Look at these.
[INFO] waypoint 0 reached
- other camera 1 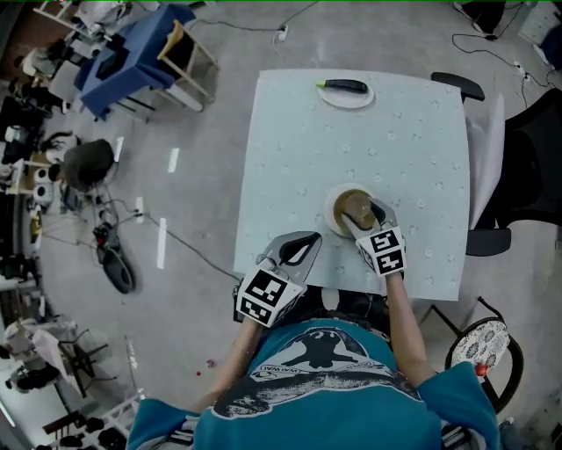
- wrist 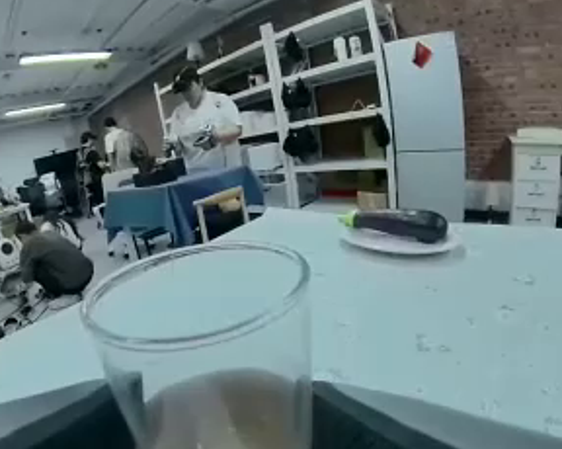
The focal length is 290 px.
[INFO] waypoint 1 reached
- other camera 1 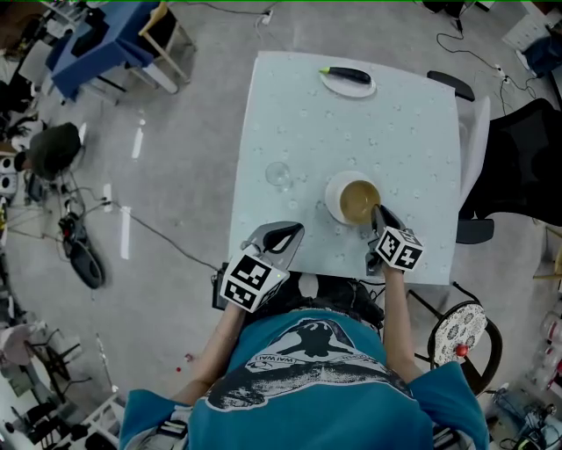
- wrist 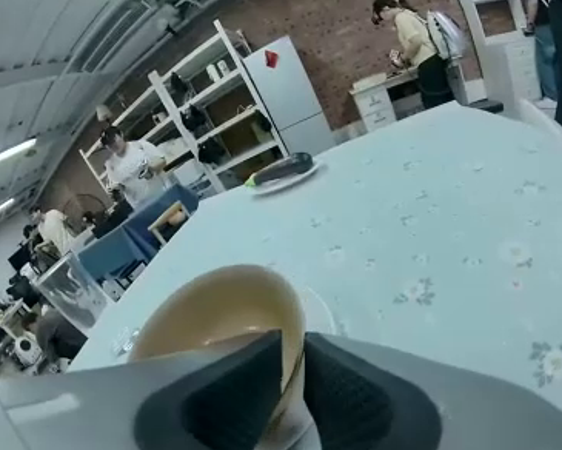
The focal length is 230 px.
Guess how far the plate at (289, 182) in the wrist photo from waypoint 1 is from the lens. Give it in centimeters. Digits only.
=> 43
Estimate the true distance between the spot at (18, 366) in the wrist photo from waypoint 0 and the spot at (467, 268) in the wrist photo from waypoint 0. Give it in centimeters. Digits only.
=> 50
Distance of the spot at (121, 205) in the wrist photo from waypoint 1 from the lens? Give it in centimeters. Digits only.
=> 152
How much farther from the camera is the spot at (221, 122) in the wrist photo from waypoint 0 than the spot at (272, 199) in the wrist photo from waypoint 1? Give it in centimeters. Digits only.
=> 151
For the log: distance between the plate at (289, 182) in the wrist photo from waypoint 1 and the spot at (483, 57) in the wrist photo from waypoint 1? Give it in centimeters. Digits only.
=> 328
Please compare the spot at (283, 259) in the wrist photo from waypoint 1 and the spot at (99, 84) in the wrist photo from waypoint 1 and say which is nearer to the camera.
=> spot at (283, 259) in the wrist photo from waypoint 1
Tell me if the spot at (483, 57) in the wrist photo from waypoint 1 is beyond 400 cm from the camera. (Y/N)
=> N
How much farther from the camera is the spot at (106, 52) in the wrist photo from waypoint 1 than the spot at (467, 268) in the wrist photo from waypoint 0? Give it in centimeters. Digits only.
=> 175
